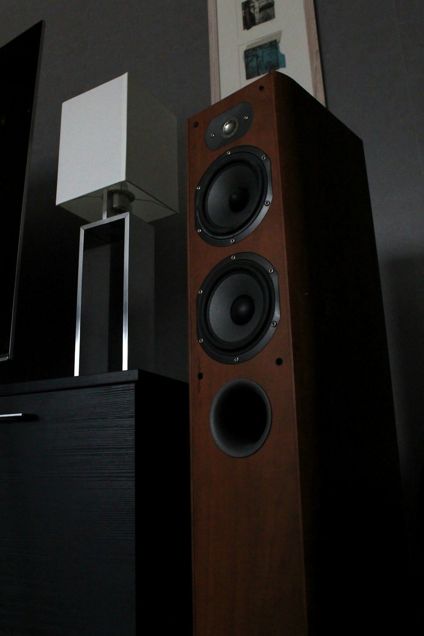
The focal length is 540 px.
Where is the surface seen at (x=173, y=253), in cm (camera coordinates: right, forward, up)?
(-10, 144, 17)

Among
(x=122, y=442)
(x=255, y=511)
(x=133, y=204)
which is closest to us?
(x=255, y=511)

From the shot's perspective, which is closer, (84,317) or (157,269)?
(84,317)

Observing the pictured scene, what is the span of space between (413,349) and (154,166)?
2.22 feet

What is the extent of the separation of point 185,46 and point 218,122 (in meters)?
0.86

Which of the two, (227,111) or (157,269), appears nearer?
(227,111)

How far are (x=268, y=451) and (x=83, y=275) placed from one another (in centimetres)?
60

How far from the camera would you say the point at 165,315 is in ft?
4.60

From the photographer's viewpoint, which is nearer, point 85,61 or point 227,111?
point 227,111

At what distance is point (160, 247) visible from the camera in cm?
146

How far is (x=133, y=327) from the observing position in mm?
1025

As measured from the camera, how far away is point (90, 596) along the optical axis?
77 cm

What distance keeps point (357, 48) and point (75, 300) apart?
98cm

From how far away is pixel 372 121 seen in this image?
1.21 meters

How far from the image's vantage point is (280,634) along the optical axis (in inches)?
24.1

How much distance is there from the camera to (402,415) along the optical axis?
105 cm

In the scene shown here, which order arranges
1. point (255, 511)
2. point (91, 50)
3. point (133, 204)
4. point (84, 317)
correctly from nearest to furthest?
point (255, 511)
point (84, 317)
point (133, 204)
point (91, 50)

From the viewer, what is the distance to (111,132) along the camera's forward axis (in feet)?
3.77

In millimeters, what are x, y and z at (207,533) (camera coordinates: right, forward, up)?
(-6, 689, -276)

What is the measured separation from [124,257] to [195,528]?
1.77ft

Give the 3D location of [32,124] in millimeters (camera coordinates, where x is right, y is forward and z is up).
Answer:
(-402, 1207, 433)

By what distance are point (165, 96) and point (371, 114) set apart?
62cm

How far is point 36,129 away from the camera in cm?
180
